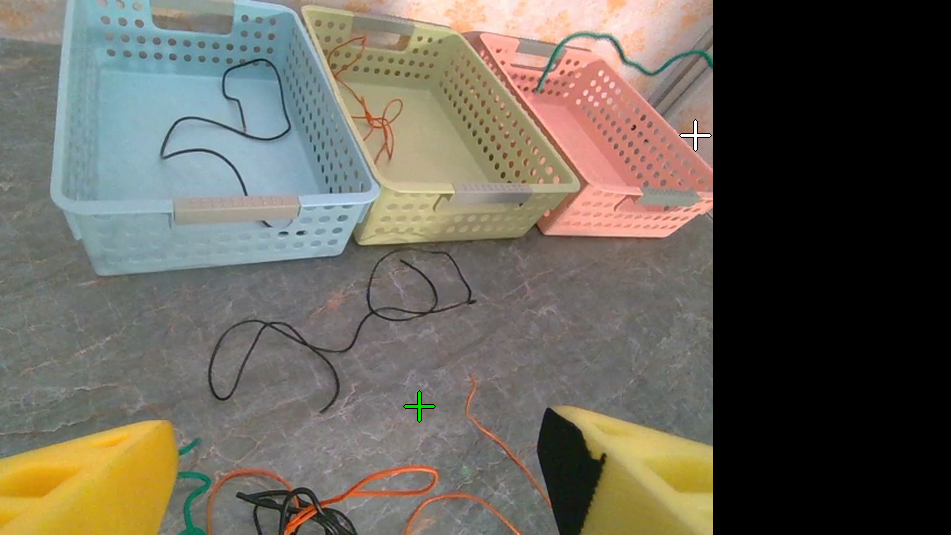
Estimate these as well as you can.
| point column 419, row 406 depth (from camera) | 320 mm |
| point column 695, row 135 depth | 706 mm |
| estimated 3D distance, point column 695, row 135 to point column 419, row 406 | 715 mm |
